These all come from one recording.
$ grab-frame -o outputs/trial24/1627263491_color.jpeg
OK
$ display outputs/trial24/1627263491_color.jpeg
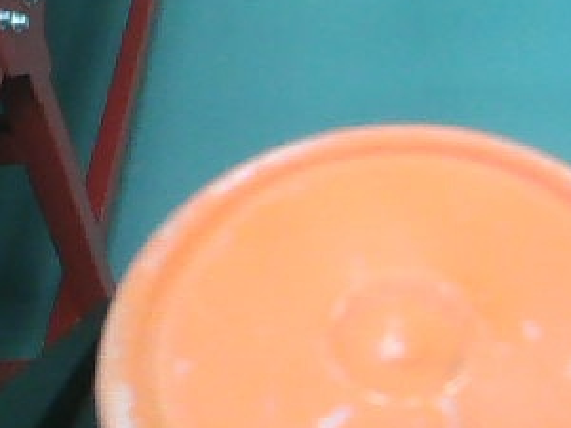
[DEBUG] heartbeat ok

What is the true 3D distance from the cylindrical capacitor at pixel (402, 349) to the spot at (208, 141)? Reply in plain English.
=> The distance from the cylindrical capacitor at pixel (402, 349) to the spot at (208, 141) is 164.5cm.
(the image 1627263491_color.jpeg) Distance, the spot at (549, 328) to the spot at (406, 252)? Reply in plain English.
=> The direct distance between the spot at (549, 328) and the spot at (406, 252) works out to 1.6cm.
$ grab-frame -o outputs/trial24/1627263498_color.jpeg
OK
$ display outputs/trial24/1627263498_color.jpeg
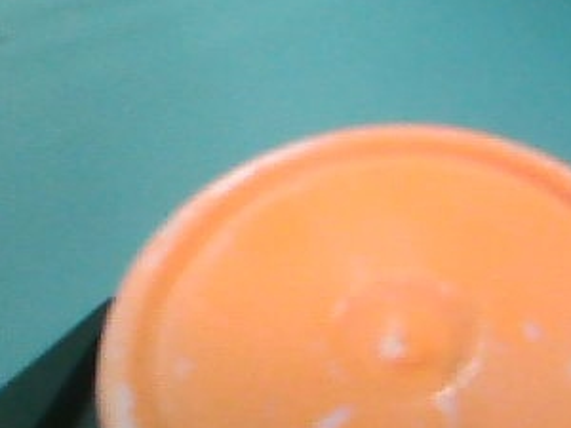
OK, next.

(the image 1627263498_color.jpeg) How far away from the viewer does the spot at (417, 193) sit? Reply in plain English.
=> The spot at (417, 193) has a depth from the camera of 11.4cm.
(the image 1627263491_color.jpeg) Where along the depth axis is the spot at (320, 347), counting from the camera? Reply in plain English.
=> Relative to the camera, the spot at (320, 347) sits at a depth of 9.0cm.
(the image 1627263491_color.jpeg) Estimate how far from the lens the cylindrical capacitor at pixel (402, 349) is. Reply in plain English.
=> From where the picture was taken, the cylindrical capacitor at pixel (402, 349) is about 8.9cm away.
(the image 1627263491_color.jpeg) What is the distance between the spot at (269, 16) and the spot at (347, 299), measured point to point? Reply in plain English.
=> The vector from the spot at (269, 16) to the spot at (347, 299) has a length of 193.0cm.
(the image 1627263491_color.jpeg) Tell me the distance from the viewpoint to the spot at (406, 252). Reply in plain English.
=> The depth at the spot at (406, 252) is 9.5cm.
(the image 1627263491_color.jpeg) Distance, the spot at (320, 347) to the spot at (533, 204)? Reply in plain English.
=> The estimated distance from the spot at (533, 204) to the spot at (320, 347) is 2.6cm.
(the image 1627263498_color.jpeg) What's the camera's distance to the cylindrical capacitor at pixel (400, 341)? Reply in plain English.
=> Looking through the camera, the cylindrical capacitor at pixel (400, 341) is about 10.4cm away.
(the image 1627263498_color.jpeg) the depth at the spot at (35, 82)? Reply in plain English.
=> The spot at (35, 82) sits 192.1cm from the camera.
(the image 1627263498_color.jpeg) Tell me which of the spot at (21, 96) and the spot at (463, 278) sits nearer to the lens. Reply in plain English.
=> Checking the spot at (21, 96) against the spot at (463, 278), the one with less depth is the spot at (463, 278).
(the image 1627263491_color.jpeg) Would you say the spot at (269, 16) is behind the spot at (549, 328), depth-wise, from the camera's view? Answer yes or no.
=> yes
